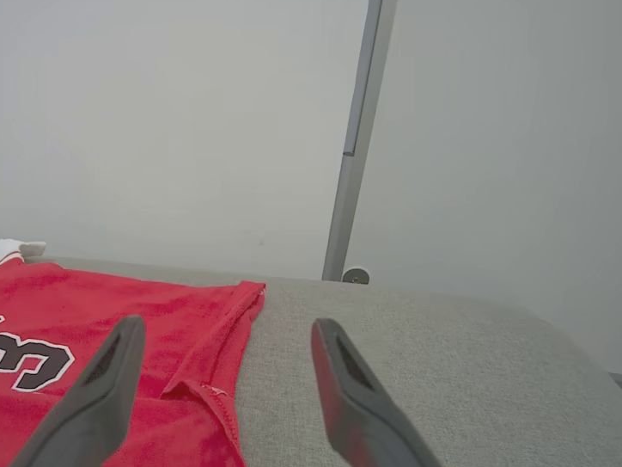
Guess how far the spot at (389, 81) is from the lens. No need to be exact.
57 cm
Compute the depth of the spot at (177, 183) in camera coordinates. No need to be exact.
56 cm
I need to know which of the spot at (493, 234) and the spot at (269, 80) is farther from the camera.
the spot at (493, 234)
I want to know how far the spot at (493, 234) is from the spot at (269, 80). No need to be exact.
40 cm
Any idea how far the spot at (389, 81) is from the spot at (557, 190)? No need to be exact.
29 cm
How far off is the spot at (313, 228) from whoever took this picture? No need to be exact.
62 cm
